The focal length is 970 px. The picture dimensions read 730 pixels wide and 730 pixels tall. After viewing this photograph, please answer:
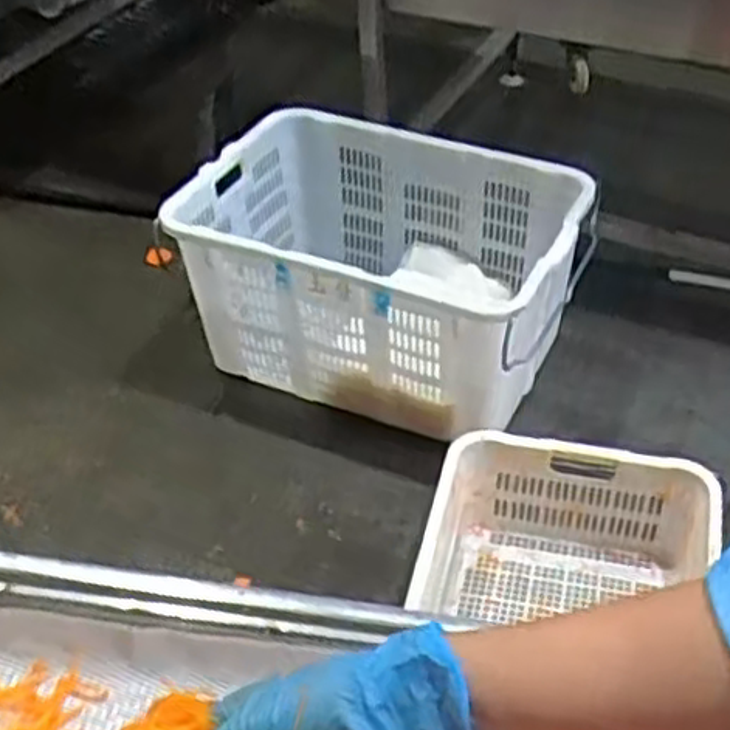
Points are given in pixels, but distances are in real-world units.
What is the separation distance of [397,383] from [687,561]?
0.59 meters

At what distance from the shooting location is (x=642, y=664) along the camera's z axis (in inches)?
14.89

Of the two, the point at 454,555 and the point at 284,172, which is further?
the point at 284,172

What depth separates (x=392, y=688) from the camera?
40.9 centimetres

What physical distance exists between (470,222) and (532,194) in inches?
5.92

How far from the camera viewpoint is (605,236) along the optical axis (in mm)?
2064

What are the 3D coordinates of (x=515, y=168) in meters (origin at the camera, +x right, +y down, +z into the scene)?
(0.296, -0.383, 1.913)

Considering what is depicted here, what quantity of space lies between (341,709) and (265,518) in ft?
4.51

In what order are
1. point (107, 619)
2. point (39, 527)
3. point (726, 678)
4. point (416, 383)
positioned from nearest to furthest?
point (726, 678)
point (107, 619)
point (416, 383)
point (39, 527)

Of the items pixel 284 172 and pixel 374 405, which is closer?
pixel 374 405

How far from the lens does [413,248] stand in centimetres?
213.9

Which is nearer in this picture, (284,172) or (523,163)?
(523,163)

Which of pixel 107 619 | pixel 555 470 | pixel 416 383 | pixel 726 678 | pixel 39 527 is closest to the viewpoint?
pixel 726 678

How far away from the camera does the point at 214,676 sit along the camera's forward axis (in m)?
0.62

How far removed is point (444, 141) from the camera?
1969 millimetres

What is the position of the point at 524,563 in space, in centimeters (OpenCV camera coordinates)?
(27.1, 33.6, 161.2)

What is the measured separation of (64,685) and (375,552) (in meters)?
1.14

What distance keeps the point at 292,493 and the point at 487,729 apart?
1.38 m

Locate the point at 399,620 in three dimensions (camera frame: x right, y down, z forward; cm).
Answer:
(2.1, 16.0, 59.7)

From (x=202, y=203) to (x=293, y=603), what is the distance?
4.513 ft

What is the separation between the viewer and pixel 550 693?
0.39 m

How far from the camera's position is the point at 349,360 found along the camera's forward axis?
1.80 meters

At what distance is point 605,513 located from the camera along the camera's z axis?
1.59 m
